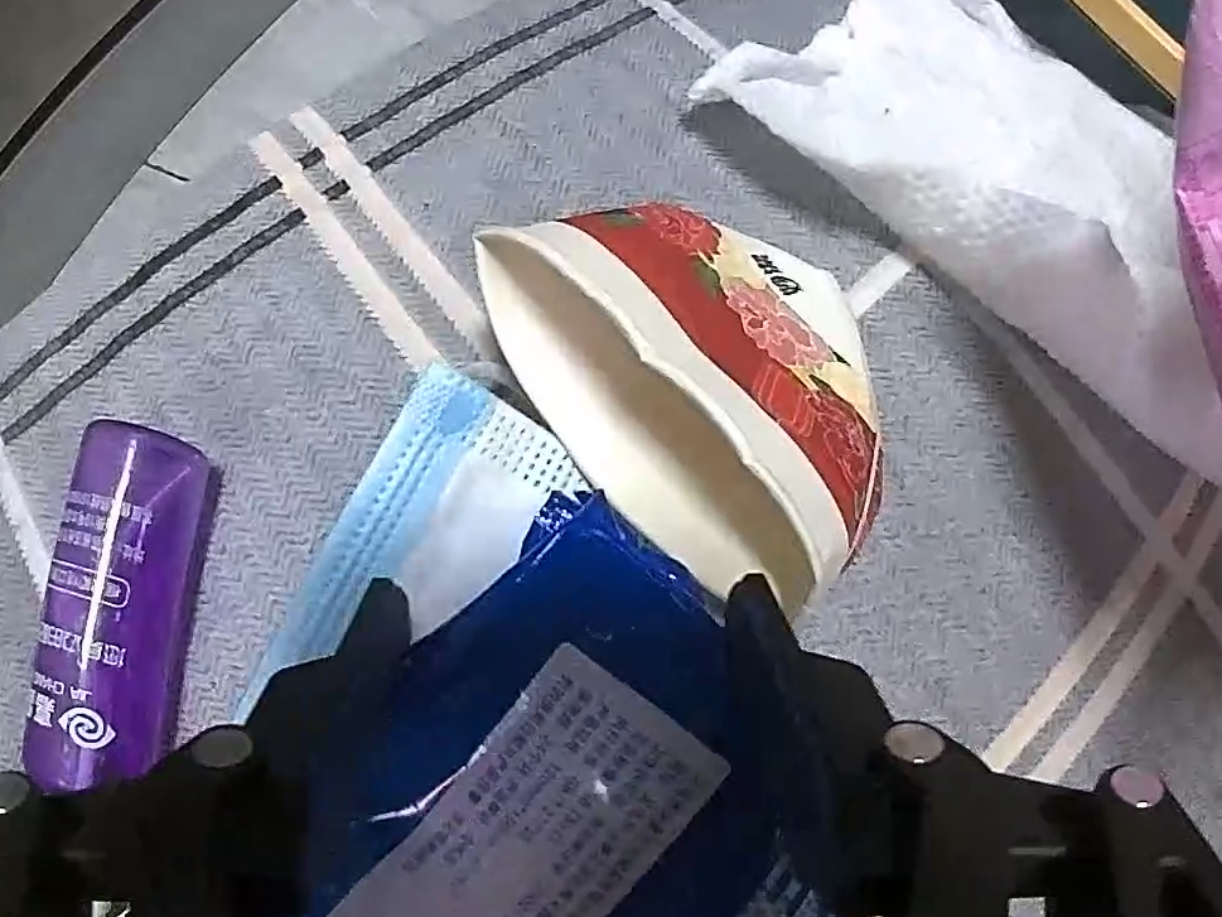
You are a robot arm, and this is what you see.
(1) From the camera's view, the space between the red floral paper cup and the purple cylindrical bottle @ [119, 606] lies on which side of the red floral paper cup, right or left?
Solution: left
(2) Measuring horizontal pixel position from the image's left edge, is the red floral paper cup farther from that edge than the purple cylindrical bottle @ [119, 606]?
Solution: yes
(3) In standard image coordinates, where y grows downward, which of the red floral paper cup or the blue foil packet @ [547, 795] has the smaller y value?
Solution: the red floral paper cup
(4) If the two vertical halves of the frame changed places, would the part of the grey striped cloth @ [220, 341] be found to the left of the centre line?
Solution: no
